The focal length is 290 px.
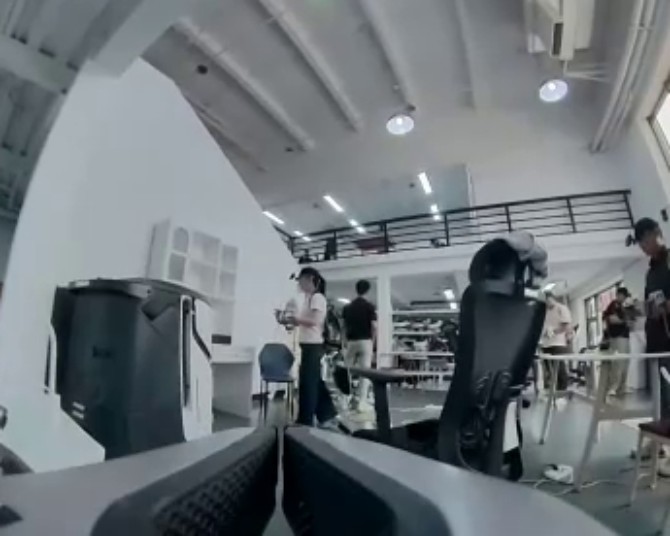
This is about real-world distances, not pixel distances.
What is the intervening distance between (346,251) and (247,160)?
3598 mm

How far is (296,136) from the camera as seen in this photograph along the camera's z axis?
681.6 centimetres

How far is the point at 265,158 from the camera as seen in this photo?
7532 mm

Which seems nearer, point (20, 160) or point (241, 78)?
point (20, 160)

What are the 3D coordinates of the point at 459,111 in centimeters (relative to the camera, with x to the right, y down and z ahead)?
(300.0, -364.2, 638.1)

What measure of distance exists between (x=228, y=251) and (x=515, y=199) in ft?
19.331

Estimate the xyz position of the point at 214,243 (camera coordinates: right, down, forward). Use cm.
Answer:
(-127.1, -26.6, 292.9)

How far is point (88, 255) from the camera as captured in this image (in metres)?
1.790

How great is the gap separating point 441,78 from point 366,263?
14.062ft

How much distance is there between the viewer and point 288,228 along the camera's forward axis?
8.867 metres

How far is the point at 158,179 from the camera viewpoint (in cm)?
247.5

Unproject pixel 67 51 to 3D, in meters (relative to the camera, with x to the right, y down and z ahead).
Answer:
(-1.740, -1.530, 1.221)

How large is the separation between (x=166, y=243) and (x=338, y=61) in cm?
516.2

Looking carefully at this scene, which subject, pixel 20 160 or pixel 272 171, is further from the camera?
pixel 272 171

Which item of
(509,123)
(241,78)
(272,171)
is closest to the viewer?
(241,78)

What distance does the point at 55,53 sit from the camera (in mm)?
1194

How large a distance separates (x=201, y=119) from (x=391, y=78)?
164.20 inches

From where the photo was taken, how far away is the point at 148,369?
1066mm

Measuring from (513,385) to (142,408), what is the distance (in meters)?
1.473

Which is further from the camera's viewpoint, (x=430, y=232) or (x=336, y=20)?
(x=430, y=232)

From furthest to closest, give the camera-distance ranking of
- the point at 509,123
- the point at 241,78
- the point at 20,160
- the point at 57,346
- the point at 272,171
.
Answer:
the point at 272,171, the point at 509,123, the point at 241,78, the point at 20,160, the point at 57,346

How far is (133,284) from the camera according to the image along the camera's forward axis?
1.081 meters

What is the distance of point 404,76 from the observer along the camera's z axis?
546.1 cm
